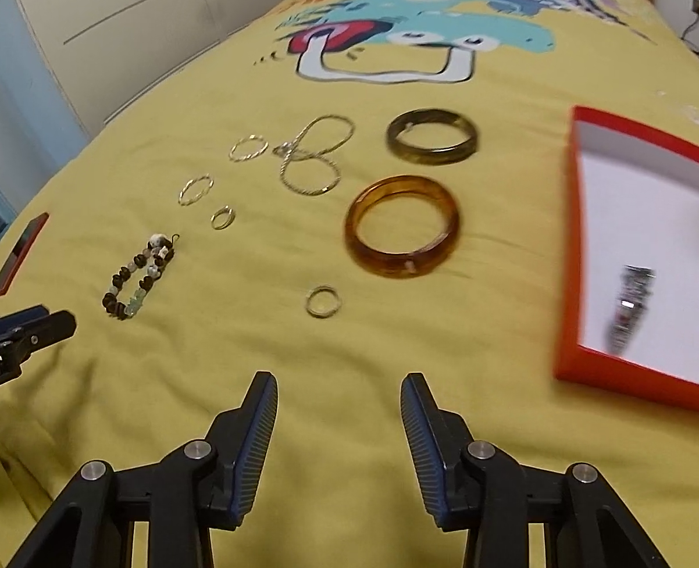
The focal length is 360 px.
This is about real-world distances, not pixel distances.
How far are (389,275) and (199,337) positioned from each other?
0.408 ft

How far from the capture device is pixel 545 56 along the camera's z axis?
1.183 ft

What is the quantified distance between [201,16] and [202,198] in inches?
49.64

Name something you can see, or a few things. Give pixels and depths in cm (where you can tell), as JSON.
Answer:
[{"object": "amber bangle", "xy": [402, 225]}, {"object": "dark green bangle", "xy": [432, 136]}, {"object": "red box", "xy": [569, 265]}, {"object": "thin chain", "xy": [313, 154]}, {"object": "silver watch", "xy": [629, 303], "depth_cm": 16.1}, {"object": "small ring", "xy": [324, 301]}]

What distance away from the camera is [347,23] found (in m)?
0.537

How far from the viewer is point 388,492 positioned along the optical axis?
5.68 inches

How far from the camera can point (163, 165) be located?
0.349 m

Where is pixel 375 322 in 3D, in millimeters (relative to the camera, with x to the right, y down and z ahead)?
(14, 21, 194)

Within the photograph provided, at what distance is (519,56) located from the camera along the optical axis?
1.173ft

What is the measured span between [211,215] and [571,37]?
662mm

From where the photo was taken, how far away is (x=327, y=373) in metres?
0.184

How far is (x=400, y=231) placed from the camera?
0.226 metres

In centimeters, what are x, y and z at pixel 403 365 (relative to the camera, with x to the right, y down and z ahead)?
(2.7, 4.1, 17.7)

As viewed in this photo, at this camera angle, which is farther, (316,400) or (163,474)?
(316,400)

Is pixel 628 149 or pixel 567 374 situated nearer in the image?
pixel 567 374

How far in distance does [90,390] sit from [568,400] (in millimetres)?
302

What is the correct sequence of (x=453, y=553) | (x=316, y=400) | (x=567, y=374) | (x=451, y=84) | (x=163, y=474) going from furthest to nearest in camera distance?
1. (x=451, y=84)
2. (x=316, y=400)
3. (x=567, y=374)
4. (x=453, y=553)
5. (x=163, y=474)

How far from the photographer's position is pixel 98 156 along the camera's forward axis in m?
0.468
